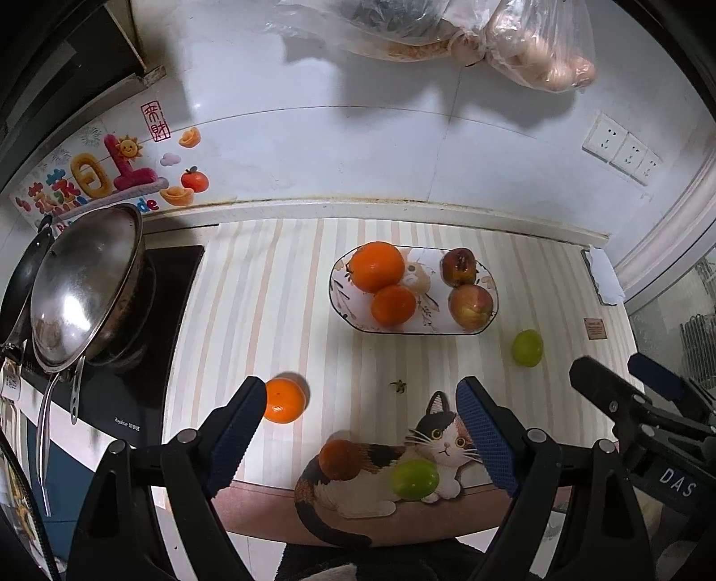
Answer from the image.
gripper aperture needed for the large orange @ (x=394, y=305)? Answer in a sentence.
The width across the large orange @ (x=394, y=305) works out to 6 cm.
